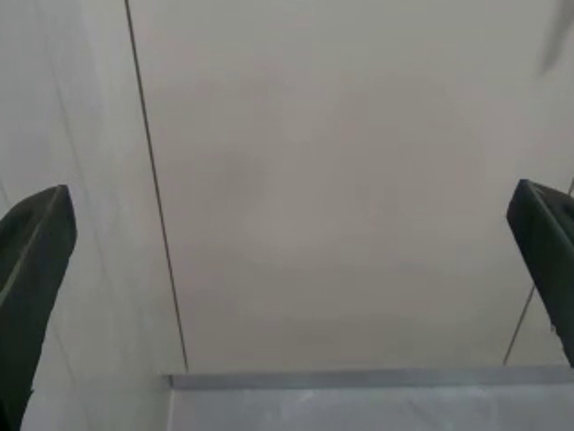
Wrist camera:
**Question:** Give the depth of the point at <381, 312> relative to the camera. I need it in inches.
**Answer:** Close to 27.0 in.

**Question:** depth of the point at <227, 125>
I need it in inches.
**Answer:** Somewhere near 20.5 in.

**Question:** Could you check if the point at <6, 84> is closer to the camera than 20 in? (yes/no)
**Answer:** yes

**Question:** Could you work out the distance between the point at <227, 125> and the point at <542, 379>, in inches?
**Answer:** Somewhere around 24.1 in.

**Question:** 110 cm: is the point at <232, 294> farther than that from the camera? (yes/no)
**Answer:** no

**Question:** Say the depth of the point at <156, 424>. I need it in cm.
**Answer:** Estimated at 68.9 cm.

